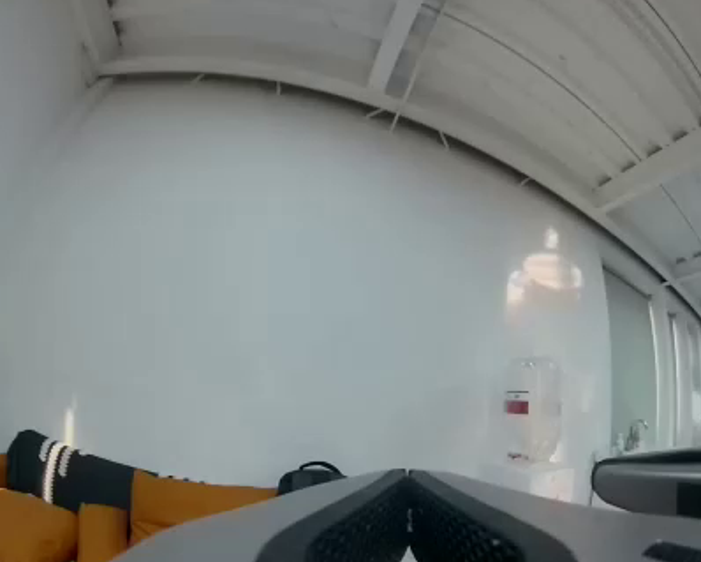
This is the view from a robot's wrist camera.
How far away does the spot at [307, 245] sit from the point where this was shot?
Depth: 127.0cm.

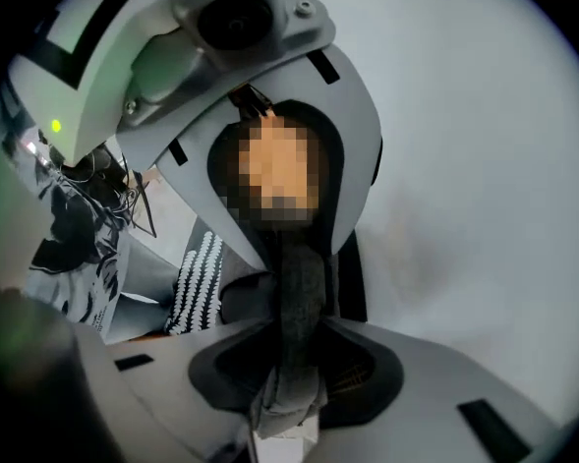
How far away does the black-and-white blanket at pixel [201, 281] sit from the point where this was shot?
Depth: 53.1cm.

